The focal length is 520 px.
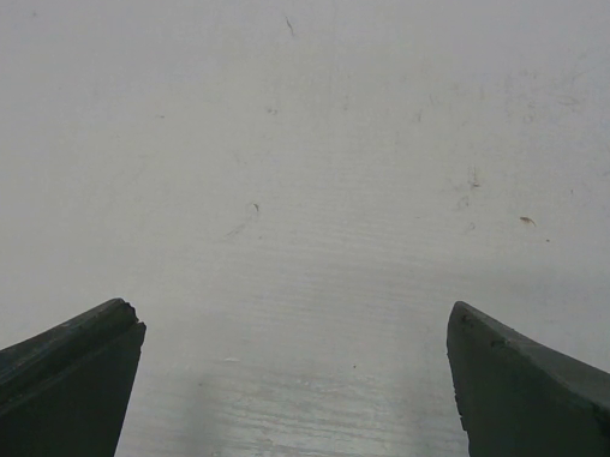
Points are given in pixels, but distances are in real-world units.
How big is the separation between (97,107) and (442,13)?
0.189 m

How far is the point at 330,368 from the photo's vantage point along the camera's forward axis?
0.191m

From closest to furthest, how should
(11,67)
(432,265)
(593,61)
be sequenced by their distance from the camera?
1. (432,265)
2. (593,61)
3. (11,67)

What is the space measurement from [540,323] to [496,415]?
0.319ft

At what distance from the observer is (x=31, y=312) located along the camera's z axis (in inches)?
8.20

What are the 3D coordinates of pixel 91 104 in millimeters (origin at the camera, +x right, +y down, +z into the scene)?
(-108, -62, 265)

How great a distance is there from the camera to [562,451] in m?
0.083

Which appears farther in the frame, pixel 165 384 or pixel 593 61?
pixel 593 61

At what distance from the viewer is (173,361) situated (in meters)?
0.195

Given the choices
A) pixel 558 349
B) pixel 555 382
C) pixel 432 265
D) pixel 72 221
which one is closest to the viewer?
pixel 555 382

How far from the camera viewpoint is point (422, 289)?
0.205 m

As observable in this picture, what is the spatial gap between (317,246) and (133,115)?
118mm

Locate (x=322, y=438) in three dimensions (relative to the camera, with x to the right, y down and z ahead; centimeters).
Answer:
(0.6, 7.4, 17.8)

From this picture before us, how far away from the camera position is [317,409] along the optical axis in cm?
18.3

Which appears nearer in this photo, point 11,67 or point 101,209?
point 101,209

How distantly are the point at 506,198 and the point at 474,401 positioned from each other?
12.3 centimetres

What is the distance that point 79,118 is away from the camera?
0.857ft

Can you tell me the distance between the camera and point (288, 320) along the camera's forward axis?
0.661 ft

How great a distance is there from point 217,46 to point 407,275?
0.164 meters

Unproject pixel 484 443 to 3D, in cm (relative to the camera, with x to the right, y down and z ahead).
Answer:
(4.1, 5.0, 11.7)

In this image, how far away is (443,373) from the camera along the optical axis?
0.616 ft

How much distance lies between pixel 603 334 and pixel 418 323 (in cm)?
6.9

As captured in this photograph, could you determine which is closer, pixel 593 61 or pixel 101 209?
pixel 101 209
